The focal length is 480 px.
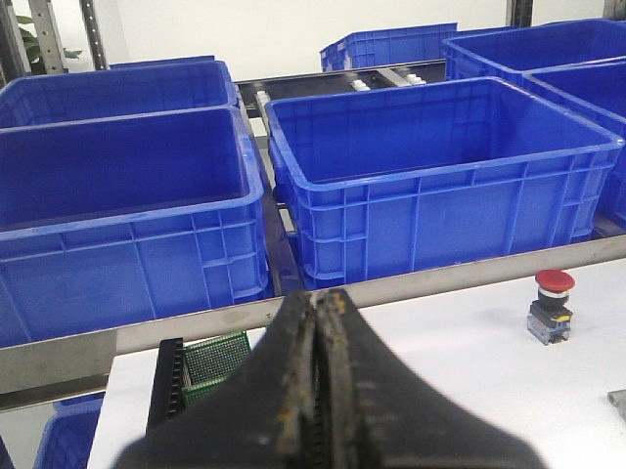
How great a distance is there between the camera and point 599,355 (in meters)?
0.513

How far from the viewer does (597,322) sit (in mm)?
561

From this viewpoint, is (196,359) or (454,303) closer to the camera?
(196,359)

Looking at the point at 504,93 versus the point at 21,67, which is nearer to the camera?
the point at 504,93

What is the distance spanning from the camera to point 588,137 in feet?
2.162

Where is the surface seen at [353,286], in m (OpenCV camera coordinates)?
(0.051, 0.095, 0.613)

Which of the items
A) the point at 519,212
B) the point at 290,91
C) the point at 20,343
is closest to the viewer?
the point at 20,343

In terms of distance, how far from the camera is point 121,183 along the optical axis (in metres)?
0.801

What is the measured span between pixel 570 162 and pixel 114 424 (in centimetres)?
59.4

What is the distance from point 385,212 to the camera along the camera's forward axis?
57.7 cm

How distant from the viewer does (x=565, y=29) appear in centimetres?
119.3

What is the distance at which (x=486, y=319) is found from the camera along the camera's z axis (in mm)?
584

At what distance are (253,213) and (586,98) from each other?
0.734m

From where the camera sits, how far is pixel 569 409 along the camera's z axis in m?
0.451

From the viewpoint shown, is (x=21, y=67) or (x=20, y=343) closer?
(x=20, y=343)

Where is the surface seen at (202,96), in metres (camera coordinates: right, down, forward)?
(-0.246, -0.258, 1.065)

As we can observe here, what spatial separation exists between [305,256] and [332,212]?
92 millimetres

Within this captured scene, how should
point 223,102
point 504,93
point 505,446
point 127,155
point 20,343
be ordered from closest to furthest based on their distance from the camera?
point 505,446 → point 20,343 → point 127,155 → point 504,93 → point 223,102

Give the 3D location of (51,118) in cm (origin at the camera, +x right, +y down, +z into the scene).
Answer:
(-55.3, -19.9, 102.0)

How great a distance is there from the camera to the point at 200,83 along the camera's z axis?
105.4cm

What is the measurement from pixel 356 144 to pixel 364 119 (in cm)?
4.5

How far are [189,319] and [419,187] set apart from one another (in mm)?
317

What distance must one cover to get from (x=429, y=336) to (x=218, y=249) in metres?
0.266
